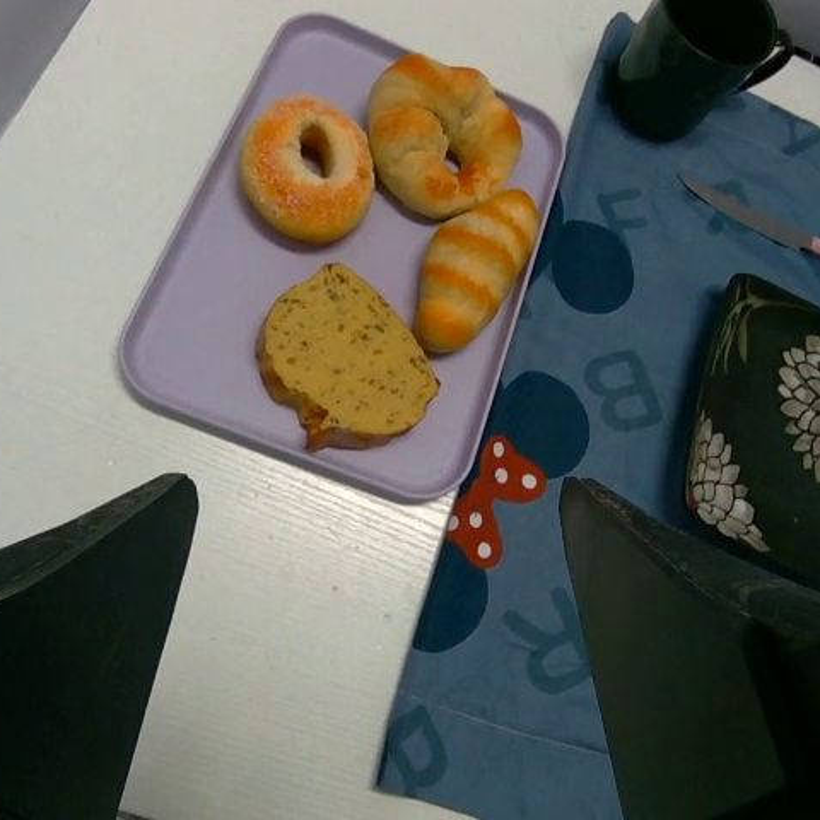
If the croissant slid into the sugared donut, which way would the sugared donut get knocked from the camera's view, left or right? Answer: left
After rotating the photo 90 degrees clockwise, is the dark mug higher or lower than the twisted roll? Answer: lower
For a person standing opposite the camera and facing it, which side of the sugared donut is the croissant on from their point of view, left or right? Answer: left
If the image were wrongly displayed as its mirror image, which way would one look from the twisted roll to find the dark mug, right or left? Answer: left
